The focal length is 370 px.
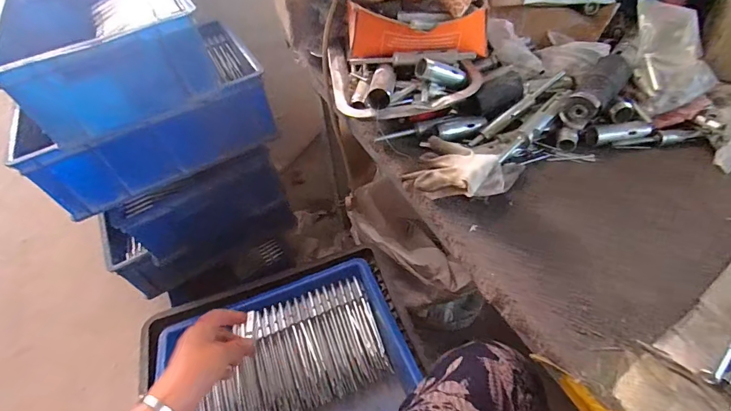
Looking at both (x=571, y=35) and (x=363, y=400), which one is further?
(x=363, y=400)

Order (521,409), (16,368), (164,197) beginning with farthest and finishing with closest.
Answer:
(16,368), (164,197), (521,409)

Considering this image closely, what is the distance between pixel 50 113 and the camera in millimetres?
514

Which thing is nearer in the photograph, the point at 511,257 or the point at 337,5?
the point at 511,257

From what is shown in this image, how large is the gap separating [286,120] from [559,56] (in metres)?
0.933

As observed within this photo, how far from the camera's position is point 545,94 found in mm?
493

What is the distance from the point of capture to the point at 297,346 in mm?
583

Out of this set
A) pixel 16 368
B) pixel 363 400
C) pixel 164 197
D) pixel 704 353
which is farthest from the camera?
pixel 16 368

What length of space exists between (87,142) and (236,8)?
0.674 m

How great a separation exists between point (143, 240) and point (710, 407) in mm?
816

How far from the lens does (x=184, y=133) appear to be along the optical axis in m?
0.649

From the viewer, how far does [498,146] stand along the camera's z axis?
1.480ft

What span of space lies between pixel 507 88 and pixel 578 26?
0.535 ft

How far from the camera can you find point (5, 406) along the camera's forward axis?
2.944 ft

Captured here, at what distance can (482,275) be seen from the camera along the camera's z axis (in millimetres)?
364

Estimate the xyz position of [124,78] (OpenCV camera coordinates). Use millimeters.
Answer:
(-345, -181, 536)

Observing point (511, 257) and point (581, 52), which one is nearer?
point (511, 257)

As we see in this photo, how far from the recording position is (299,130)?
4.265ft

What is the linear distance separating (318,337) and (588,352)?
39.2cm

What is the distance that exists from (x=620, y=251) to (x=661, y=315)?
69 mm

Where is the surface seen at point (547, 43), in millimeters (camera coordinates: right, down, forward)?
(258, -229, 531)

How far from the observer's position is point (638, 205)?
1.331ft

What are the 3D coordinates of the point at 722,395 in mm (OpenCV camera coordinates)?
(265, 141, 278)
